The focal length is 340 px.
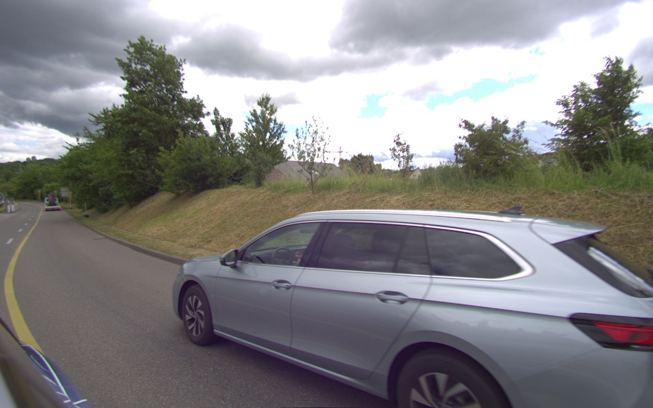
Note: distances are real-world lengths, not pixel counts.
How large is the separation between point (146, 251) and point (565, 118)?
13.5 metres

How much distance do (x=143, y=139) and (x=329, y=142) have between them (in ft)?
64.3

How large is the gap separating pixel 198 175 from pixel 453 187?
16.2 m

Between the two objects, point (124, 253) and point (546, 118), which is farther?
point (124, 253)

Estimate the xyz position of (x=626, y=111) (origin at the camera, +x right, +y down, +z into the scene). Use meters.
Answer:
(7.80, -2.26, 8.67)

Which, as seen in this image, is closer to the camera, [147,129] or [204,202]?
[204,202]

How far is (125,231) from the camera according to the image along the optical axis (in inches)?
807

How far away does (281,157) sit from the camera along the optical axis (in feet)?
59.3

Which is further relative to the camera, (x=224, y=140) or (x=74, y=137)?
(x=74, y=137)

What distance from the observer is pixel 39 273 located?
314 inches

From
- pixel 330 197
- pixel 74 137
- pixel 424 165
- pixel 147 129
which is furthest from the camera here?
pixel 74 137

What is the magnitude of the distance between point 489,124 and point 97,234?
20405 millimetres

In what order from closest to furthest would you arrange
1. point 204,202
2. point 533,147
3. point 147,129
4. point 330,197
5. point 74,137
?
point 533,147 < point 330,197 < point 204,202 < point 147,129 < point 74,137

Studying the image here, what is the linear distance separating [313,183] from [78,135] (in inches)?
1316

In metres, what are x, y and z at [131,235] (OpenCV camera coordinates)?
(-10.01, 1.64, 17.86)

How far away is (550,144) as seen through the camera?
9.33 metres

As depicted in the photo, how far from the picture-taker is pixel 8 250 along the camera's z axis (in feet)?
41.6

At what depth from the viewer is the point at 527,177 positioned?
778cm

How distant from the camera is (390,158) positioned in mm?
10864

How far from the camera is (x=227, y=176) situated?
22.1m

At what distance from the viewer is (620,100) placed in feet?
28.0

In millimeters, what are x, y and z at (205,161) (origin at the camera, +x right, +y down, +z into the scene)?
(-6992, -2409, 20403)

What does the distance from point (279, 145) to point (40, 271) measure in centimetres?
1265
